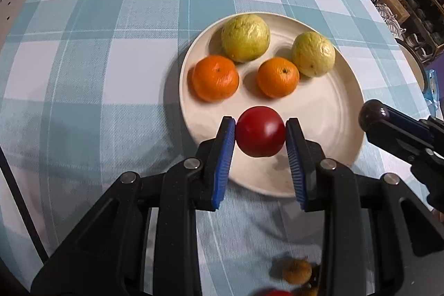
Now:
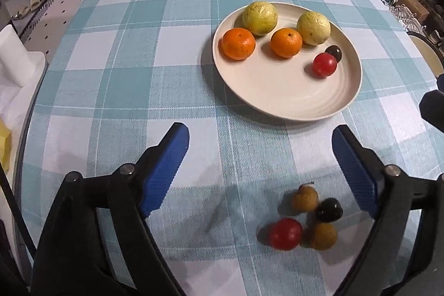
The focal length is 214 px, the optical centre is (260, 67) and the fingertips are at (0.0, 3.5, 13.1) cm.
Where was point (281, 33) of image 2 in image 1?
[273, 66]
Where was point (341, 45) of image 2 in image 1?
[341, 76]
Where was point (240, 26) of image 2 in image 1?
[219, 51]
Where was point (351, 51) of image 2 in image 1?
[353, 84]
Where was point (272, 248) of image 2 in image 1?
out of view
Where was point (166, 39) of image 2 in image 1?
[118, 58]
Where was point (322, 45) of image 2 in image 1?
[323, 77]
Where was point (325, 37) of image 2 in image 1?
[328, 70]
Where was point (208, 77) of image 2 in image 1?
[173, 125]
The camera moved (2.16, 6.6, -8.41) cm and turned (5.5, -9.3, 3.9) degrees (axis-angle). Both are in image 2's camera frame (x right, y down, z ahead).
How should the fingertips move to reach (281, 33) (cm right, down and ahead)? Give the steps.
In image 1: (273, 66)
Lens distortion: small
Corrected for the turn = (273, 66) rotated by (-5.5, 9.3, -3.9) degrees = (309, 85)
Shift in y = 85 − 33 = 52 px
Pixels from centre = 85 − 67 = 18 px
Depth = (focal length × move down − pixels from centre × move ahead) / shift = (214 × 6.6 − 18 × (-8.41)) / 52 = (1412.4 − (-151.38)) / 52 = 1563.78 / 52 = 30.1 cm
Right of the camera = (x − centre x) × depth / focal length = (281 − 260) × 30.1 / 214 = 3.0 cm
Down from the camera = (y − centre y) × depth / focal length = (33 − 67) × 30.1 / 214 = -4.8 cm
Offset = (right, down, depth) − fingertips = (3.0, -4.8, 30.1) − (0.0, 3.5, 13.1) = (3.0, -8.3, 17.0) cm
Between the fingers? no
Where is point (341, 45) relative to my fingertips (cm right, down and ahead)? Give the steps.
In image 1: (341, 76)
Lens distortion: small
Corrected for the turn = (341, 76) rotated by (-5.5, 9.3, -3.9) degrees = (386, 91)
Shift in y = 91 − 45 = 46 px
Pixels from centre = 91 − 67 = 24 px
Depth = (focal length × move down − pixels from centre × move ahead) / shift = (214 × 6.6 − 24 × (-8.41)) / 46 = (1412.4 − (-201.84)) / 46 = 1614.24 / 46 = 35.1 cm
Right of the camera ≈ 14.0 cm
Down from the camera ≈ -3.8 cm
Offset = (right, down, depth) − fingertips = (14.0, -3.8, 35.1) − (0.0, 3.5, 13.1) = (14.0, -7.3, 22.0) cm
Between the fingers? no
